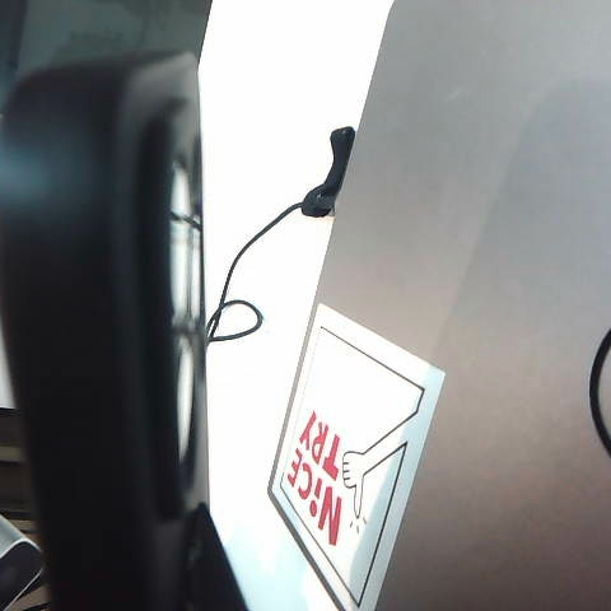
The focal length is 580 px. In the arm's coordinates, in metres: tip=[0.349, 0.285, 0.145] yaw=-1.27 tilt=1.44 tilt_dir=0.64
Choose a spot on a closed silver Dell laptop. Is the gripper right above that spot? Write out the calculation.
Closed silver Dell laptop: pixel (507, 190)
Where the gripper would land: (574, 585)
Error right in the picture ≈ 0.024 m (as if seen from straight overhead; perspective puts the point's pixel left of the landing spot)
Error up in the picture ≈ 0.094 m
Picture right, in the arm's axes = (cos(yaw), sin(yaw)) = (cos(-1.27), sin(-1.27)) = (0.296, -0.955)
Picture up, in the arm's axes = (-sin(yaw), cos(yaw)) = (0.955, 0.296)
Move = error right * picture right + error up * picture up = 0.024 * (0.296, -0.955) + 0.094 * (0.955, 0.296) = (0.097, 0.005) m
New position = tip + move = (0.349, 0.285) + (0.097, 0.005) = (0.446, 0.290) m
Length of the move = sqrt(0.097^2 + 0.005^2) = 0.097 m
Lined up (within 0.02 m)? 0.097 >= 0.02, so no
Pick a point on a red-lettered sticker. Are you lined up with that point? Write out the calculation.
Red-lettered sticker: pixel (355, 457)
Where the gripper would land: (574, 585)
Error right in the picture ≈ -0.072 m
Error up in the picture ≈ 0.056 m
Picture right, in the arm's axes = (cos(yaw), sin(yaw)) = (cos(-1.27), sin(-1.27)) = (0.296, -0.955)
Picture up, in the arm's axes = (-sin(yaw), cos(yaw)) = (0.955, 0.296)
Move = error right * picture right + error up * picture up = -0.072 * (0.296, -0.955) + 0.056 * (0.955, 0.296) = (0.032, 0.085) m
New position = tip + move = (0.349, 0.285) + (0.032, 0.085) = (0.381, 0.370) m
Length of the move = sqrt(0.032^2 + 0.085^2) = 0.091 m
Lined up (within 0.02 m)? 0.091 >= 0.02, so no
